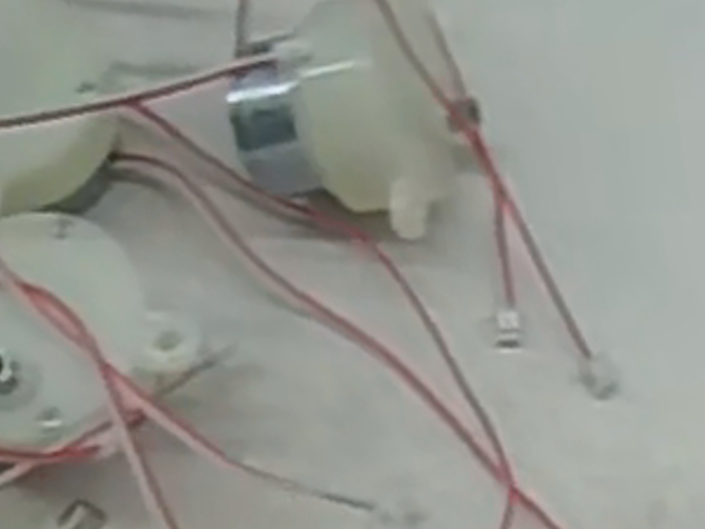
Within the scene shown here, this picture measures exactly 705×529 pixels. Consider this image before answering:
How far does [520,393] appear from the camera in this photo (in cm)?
24.4

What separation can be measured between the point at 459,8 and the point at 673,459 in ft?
0.274

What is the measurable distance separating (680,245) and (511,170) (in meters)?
0.029

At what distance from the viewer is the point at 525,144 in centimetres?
26.1

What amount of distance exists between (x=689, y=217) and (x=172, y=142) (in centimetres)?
8.2

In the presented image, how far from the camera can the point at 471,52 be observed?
0.268 metres

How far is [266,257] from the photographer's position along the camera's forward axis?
0.256 metres

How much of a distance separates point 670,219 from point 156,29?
9.2 cm

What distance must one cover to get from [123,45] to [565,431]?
98 millimetres

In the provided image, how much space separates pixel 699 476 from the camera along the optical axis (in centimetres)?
23.8

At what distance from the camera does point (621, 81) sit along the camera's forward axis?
0.265 meters

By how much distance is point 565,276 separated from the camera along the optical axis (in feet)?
0.823

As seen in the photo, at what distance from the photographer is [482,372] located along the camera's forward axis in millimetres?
246

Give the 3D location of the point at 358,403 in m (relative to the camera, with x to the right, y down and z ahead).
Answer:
(0.001, 0.021, 0.249)

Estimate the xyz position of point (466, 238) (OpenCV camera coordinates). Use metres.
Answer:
(0.018, -0.004, 0.256)

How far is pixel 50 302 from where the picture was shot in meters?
0.233

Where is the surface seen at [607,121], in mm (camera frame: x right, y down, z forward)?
(41, -23, 262)
